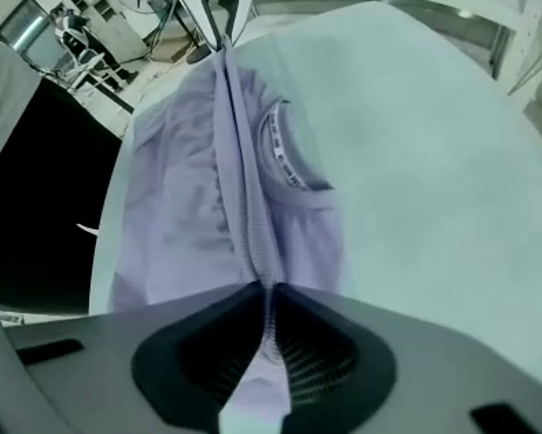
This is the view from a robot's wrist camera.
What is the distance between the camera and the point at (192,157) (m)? 0.234 m
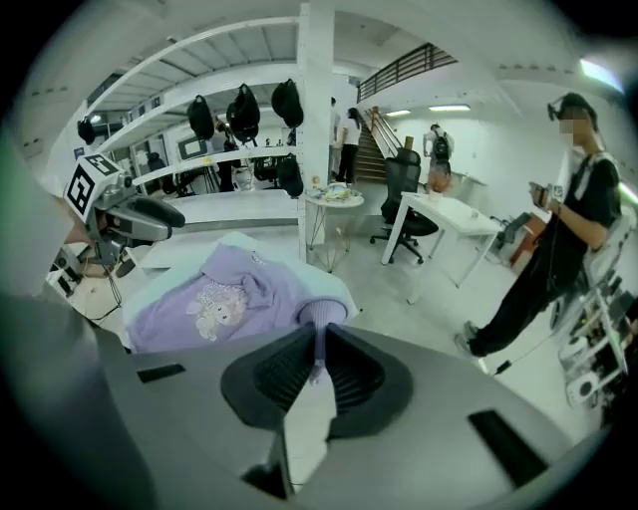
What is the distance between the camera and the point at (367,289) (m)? 1.263 m
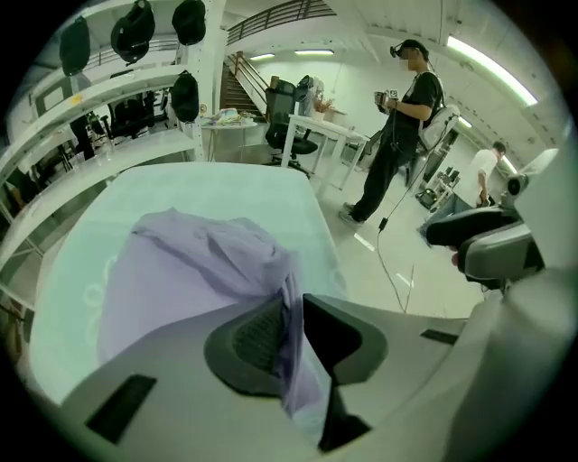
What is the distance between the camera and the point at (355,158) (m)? 1.487 m
